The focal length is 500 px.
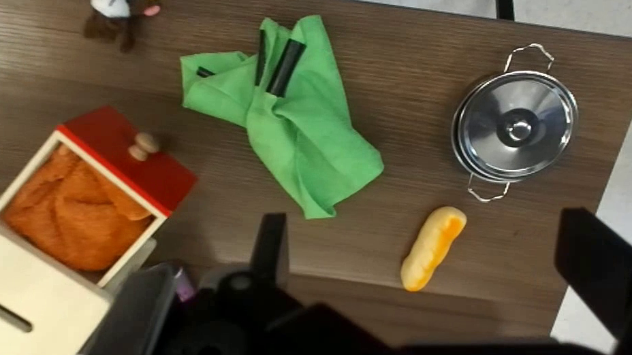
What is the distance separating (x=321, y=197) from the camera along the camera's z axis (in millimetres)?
491

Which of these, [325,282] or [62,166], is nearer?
[62,166]

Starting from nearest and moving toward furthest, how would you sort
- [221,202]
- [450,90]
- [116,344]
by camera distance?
[116,344] → [450,90] → [221,202]

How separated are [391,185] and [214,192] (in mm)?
182

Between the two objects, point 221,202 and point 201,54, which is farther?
point 221,202

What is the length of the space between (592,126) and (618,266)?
0.379 meters

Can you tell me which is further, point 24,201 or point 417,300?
point 417,300

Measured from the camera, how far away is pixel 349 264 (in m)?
0.536

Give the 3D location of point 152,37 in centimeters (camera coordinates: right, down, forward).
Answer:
(-15.2, -13.1, 47.4)

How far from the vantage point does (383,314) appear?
1.833 feet

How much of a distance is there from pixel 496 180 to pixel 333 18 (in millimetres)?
217

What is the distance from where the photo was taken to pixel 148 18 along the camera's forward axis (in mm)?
468

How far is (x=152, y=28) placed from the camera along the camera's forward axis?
47.1cm

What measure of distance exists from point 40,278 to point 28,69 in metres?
0.202

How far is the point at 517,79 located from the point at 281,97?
0.210 m

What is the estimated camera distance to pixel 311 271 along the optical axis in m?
0.544

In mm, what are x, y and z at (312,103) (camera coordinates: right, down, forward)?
(-3, -65, 442)

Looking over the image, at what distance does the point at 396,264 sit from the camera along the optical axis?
53.1 cm

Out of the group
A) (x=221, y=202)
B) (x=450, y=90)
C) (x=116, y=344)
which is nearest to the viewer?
(x=116, y=344)

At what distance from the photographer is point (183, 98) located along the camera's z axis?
48.5 centimetres

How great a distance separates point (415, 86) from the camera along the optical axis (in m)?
0.456

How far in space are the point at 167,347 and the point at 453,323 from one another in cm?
50.7

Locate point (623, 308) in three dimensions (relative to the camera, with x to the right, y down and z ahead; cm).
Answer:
(7.4, 3.2, 11.7)
